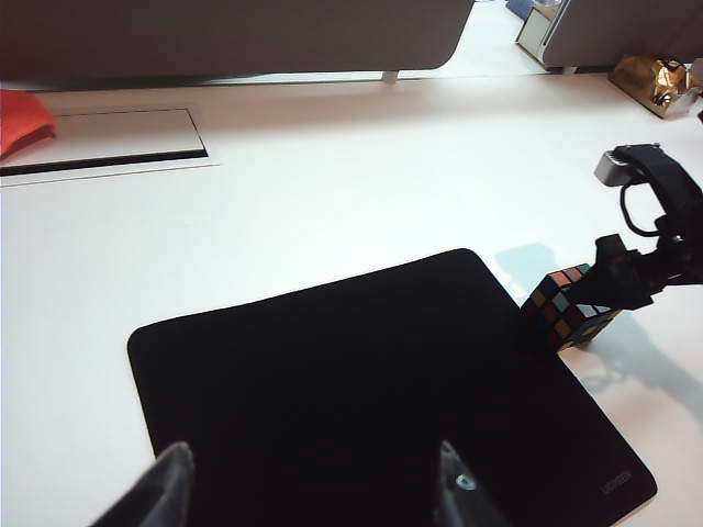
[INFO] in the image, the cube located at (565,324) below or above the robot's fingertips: Above.
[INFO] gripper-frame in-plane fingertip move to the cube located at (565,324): Right: 200 mm and down: 201 mm.
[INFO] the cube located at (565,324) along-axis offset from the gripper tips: 326 mm.
